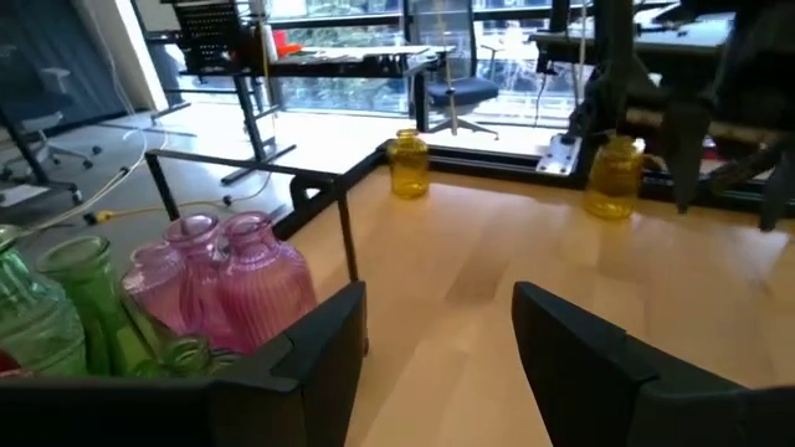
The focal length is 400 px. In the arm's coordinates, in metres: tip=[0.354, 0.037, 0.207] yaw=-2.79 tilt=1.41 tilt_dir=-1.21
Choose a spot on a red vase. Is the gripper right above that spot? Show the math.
Red vase: at (268, 298)
Going straight down, the gripper lands: below the image
Offset right in the image ≈ -0.100 m
Offset up in the image ≈ 0.119 m
Image right, in the arm's axes = (cos(yaw), sin(yaw)) = (cos(-2.79), sin(-2.79)) = (-0.939, -0.344)
Image up, in the arm's axes = (-sin(yaw), cos(yaw)) = (0.344, -0.939)
Move = offset right × image right + offset up × image up = -0.100 × (-0.939, -0.344) + 0.119 × (0.344, -0.939) = (0.135, -0.077) m
New position = tip + move = (0.354, 0.037) + (0.135, -0.077) = (0.489, -0.040) m
Distance to move = √(0.135² + (-0.077)²) = 0.155 m
Lined up (within 0.02 m)? 0.155 ≥ 0.02, so no
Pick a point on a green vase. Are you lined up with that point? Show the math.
Green vase: at (76, 262)
Going straight down, the gripper lands: below the image
Offset right in the image ≈ -0.197 m
Offset up in the image ≈ 0.101 m
Image right, in the arm's axes = (cos(yaw), sin(yaw)) = (cos(-2.79), sin(-2.79)) = (-0.939, -0.344)
Image up, in the arm's axes = (-sin(yaw), cos(yaw)) = (0.344, -0.939)
Move = offset right × image right + offset up × image up = -0.197 × (-0.939, -0.344) + 0.101 × (0.344, -0.939) = (0.220, -0.027) m
New position = tip + move = (0.354, 0.037) + (0.220, -0.027) = (0.574, 0.010) m
Distance to move = √(0.220² + (-0.027)²) = 0.222 m
Lined up (within 0.02 m)? 0.222 ≥ 0.02, so no
